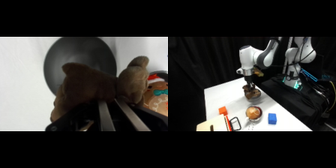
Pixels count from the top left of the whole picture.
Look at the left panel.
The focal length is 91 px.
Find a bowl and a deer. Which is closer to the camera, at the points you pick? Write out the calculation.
Bowl: pixel (75, 56), depth ≈ 26.1 cm
Deer: pixel (88, 88), depth ≈ 12.0 cm
Comparison: 12.0 < 26.1
Answer: deer
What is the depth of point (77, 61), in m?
0.265
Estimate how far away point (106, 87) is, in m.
0.124
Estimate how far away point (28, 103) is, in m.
0.302
